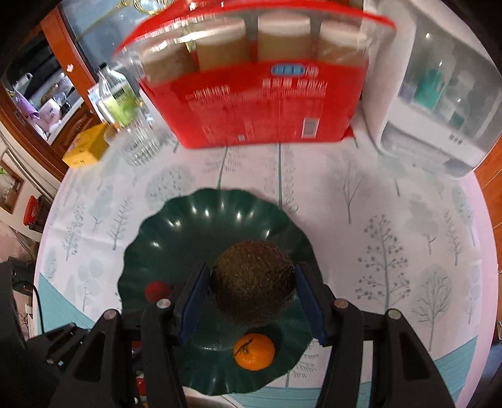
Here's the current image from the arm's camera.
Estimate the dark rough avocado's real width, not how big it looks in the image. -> 0.052 m
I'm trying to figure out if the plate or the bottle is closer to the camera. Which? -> the plate
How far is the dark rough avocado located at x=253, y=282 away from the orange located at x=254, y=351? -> 0.093 m
